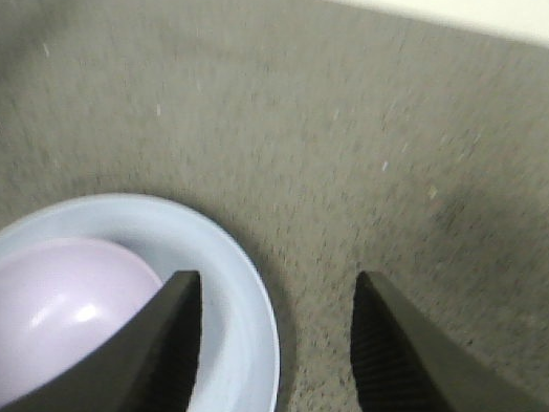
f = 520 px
The camera sees the spot at (58, 197) at a depth of 387 millimetres.
The distance of the spot at (382, 325) from the spot at (58, 197) is about 345 millimetres.
The image puts the spot at (177, 73) at a depth of 448 millimetres.
The estimated distance from the spot at (536, 100) to the spot at (395, 261) is 199 millimetres.
Between the spot at (536, 100) and the spot at (382, 325), the one that lies farther from the camera is the spot at (536, 100).
In the real scene, the spot at (293, 23) and the spot at (177, 73) are separated by 120 millimetres, point to point.
